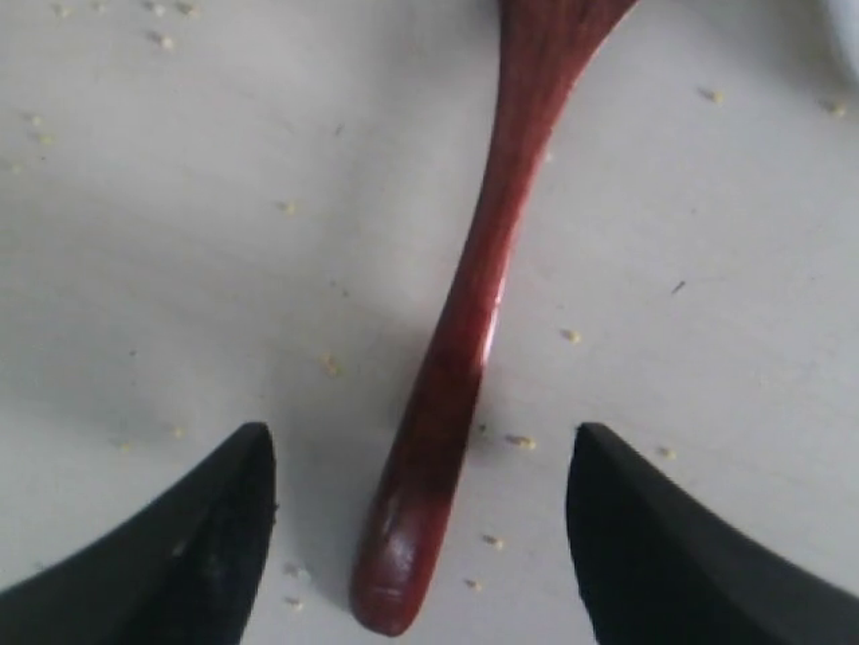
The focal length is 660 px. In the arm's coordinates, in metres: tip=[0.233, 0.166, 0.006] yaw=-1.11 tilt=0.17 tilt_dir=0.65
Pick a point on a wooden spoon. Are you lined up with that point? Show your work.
Wooden spoon: pixel (550, 36)
Going straight down, the gripper lands at: (424, 446)
Offset right in the picture ~ 0.019 m
Offset up in the picture ~ 0.077 m
Picture right, in the arm's axes = (cos(yaw), sin(yaw)) = (cos(-1.11), sin(-1.11)) = (0.445, -0.896)
Picture up, in the arm's axes = (-sin(yaw), cos(yaw)) = (0.896, 0.445)
Move = offset right * picture right + offset up * picture up = 0.019 * (0.445, -0.896) + 0.077 * (0.896, 0.445) = (0.077, 0.017) m
Goal = tip + move = (0.233, 0.166) + (0.077, 0.017) = (0.310, 0.183) m
Length of the move = sqrt(0.077**2 + 0.017**2) = 0.079 m
Lined up (within 0.02 m)? 0.079 >= 0.02, so no
